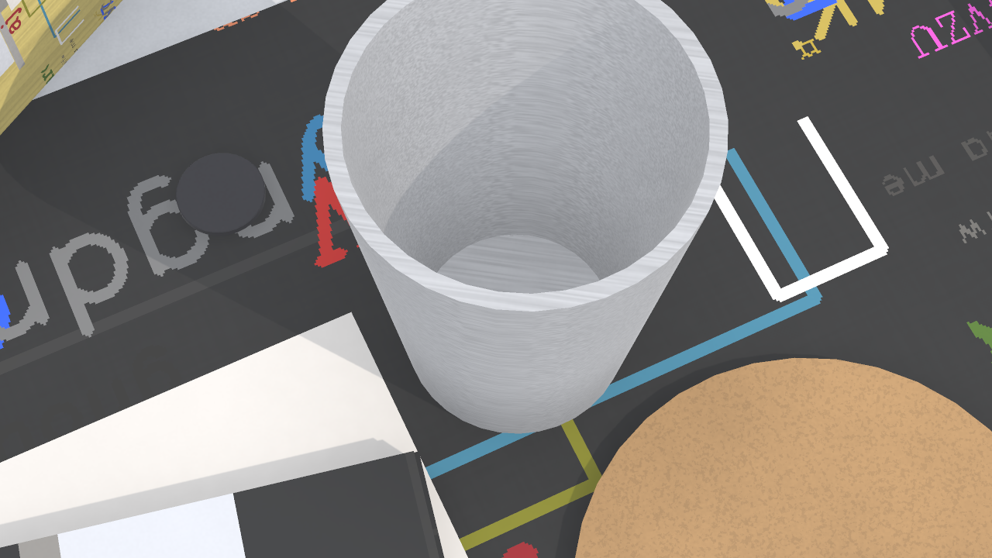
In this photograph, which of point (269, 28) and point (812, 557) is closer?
point (812, 557)

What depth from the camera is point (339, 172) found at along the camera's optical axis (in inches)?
10.87

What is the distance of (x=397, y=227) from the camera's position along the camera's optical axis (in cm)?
32.9

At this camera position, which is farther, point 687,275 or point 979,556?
point 687,275

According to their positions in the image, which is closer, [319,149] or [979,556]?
[979,556]

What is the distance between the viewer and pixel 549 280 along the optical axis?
0.362m

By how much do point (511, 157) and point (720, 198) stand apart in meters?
0.057

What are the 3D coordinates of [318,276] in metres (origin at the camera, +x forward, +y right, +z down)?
(0.367, -0.038, -0.001)

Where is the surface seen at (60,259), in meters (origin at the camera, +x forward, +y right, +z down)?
(0.368, -0.093, -0.004)

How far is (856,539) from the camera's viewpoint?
13.42 inches

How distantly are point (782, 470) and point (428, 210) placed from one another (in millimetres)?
88

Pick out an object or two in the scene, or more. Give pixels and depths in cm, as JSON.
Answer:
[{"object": "cup", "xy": [523, 187], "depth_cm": 35.1}]

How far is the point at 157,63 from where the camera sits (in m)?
0.387

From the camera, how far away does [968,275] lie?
0.368 meters

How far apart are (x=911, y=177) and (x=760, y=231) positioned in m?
0.036

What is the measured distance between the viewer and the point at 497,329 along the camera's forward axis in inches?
10.95

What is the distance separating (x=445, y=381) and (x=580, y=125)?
0.180 ft

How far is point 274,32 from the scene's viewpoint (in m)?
0.391
